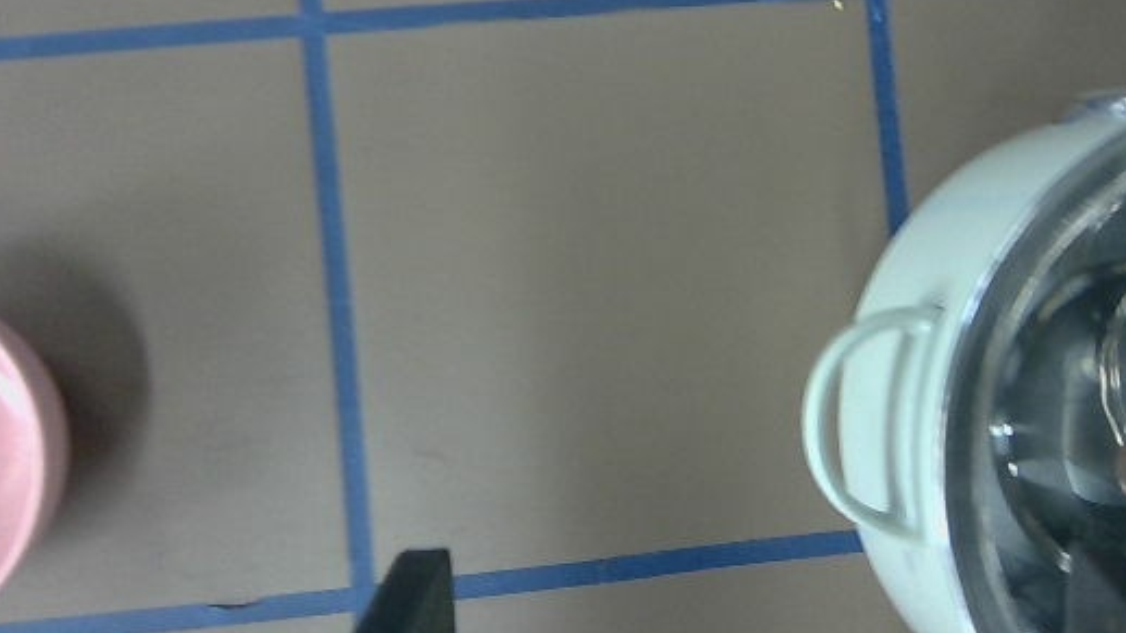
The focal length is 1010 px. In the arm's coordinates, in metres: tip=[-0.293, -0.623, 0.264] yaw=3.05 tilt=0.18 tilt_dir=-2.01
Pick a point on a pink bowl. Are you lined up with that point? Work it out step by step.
Pink bowl: pixel (20, 416)
Going straight down, the gripper lands at: (667, 386)
Offset right in the picture ≈ -0.259 m
Offset up in the picture ≈ -0.008 m
Picture right, in the arm's axes = (cos(yaw), sin(yaw)) = (cos(3.05), sin(3.05)) = (-0.996, 0.091)
Picture up, in the arm's axes = (-sin(yaw), cos(yaw)) = (-0.091, -0.996)
Move = offset right × picture right + offset up × picture up = -0.259 × (-0.996, 0.091) + (-0.008) × (-0.091, -0.996) = (0.259, -0.016) m
Target = tip + move = (-0.293, -0.623) + (0.259, -0.016) = (-0.034, -0.639) m
Length of the move = √(0.259² + (-0.016)²) = 0.259 m
Lined up (within 0.02 m)? 0.259 ≥ 0.02, so no
